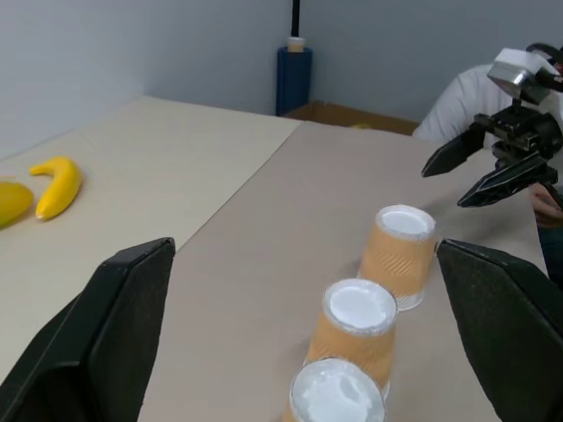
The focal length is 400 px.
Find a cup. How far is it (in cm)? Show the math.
Position in the image: (398, 253)
Edges: (366, 248), (429, 264)
Span in the image = sqrt((429 - 366)^2 + (264 - 248)^2) = 65 px
Real span ≈ 5.9 cm
Distance = focal length * real span / span in the image = 400 * 5.9 / 65 = 36.3 cm
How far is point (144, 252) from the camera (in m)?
0.085
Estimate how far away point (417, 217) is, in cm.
36.0
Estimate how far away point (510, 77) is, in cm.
33.0
